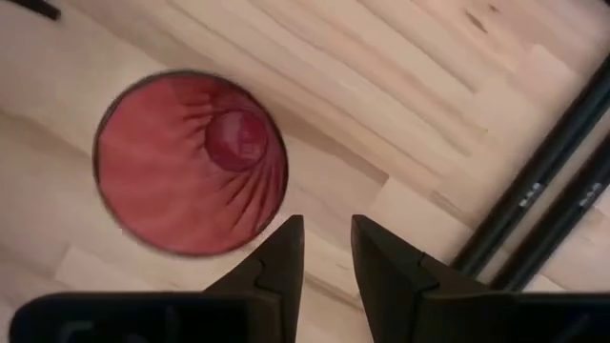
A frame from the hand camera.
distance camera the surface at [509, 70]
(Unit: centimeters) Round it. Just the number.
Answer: 32
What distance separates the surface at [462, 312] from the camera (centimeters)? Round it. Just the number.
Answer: 5
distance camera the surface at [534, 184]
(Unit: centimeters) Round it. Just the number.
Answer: 32
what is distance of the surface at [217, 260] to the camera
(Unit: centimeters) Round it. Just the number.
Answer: 32
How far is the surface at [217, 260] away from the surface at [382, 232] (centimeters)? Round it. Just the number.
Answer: 27
